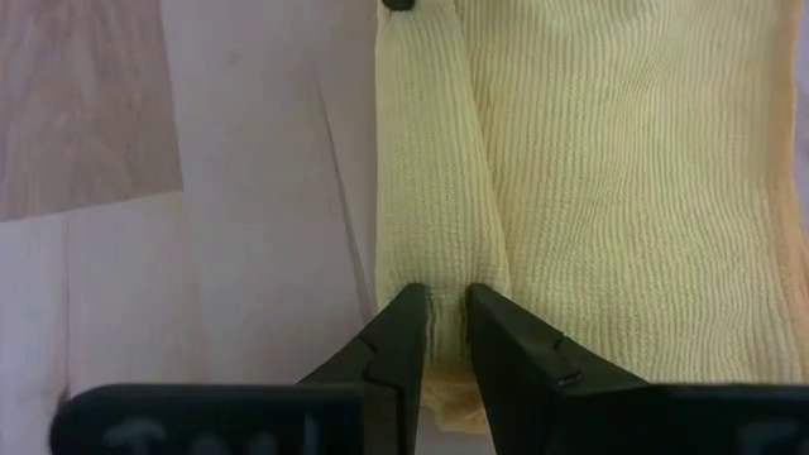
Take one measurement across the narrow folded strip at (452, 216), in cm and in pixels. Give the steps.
True size ≈ 3.2 cm
Edges: (377, 216), (499, 216)
Size in the image = 499 − 377 = 122 px
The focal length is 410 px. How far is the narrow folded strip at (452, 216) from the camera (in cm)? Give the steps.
Depth = focal length × true size ÷ size in the image = 410 × 3.2 ÷ 122 = 10.8 cm
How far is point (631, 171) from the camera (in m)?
0.118
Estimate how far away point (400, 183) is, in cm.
10.8
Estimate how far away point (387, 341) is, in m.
0.072
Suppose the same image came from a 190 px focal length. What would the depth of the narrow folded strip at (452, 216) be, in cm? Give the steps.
Depth = focal length × true size ÷ size in the image = 190 × 3.2 ÷ 122 = 5.0 cm
